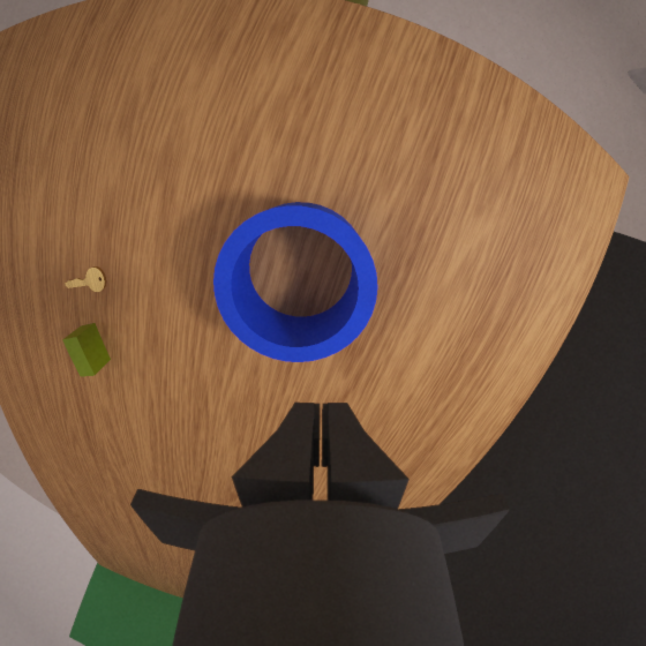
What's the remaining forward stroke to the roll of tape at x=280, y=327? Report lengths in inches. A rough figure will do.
4 inches

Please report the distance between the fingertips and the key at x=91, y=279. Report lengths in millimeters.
249 millimeters

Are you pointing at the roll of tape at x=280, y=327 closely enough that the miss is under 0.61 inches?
no

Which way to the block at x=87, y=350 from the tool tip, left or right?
left

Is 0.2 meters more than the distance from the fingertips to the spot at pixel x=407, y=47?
no

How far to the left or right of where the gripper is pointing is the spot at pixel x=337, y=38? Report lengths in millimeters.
right 10 millimeters

